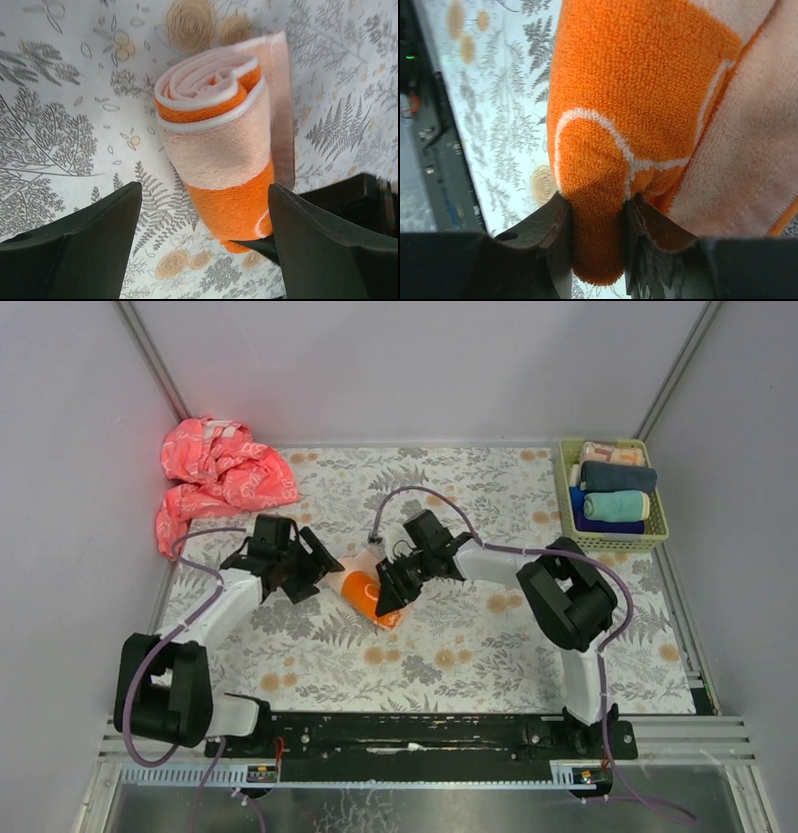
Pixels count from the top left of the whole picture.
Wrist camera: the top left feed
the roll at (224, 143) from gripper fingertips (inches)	1.1
